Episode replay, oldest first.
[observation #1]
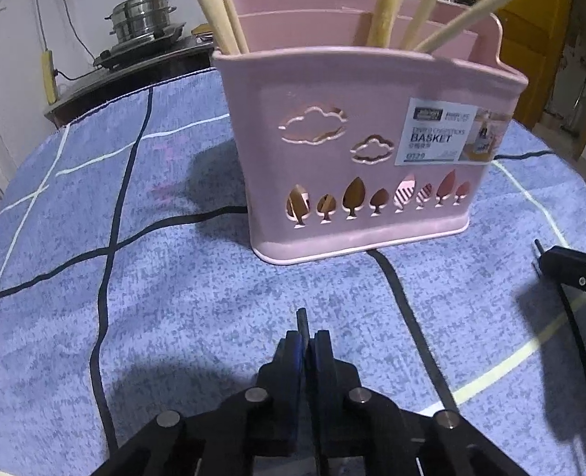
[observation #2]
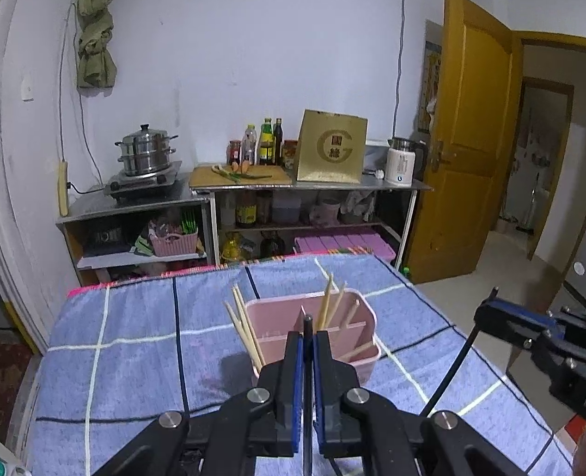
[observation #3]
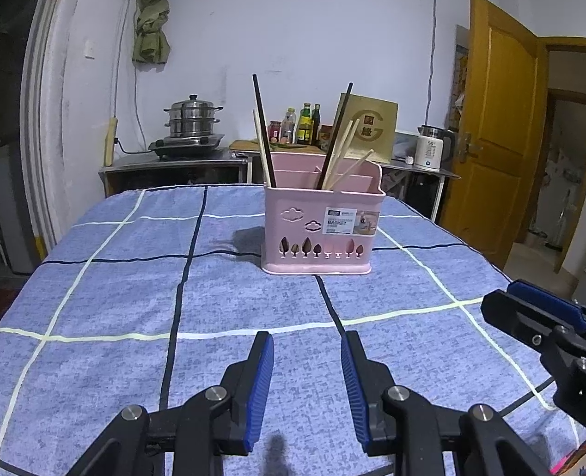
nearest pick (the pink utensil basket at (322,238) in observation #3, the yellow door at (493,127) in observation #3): pink utensil basket
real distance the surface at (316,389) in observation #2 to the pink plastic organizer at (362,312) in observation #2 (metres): 0.276
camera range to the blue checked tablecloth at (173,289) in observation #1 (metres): 0.145
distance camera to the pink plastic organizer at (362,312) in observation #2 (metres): 0.343
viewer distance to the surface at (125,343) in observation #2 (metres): 0.408
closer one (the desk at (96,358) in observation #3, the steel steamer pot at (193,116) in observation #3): desk
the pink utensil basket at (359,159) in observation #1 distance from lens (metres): 0.118
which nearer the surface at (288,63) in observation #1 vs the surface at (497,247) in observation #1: surface at (288,63) in observation #1
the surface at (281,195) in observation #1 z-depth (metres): 0.127
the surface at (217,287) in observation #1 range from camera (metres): 0.145
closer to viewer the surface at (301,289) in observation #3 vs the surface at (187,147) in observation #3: surface at (301,289) in observation #3
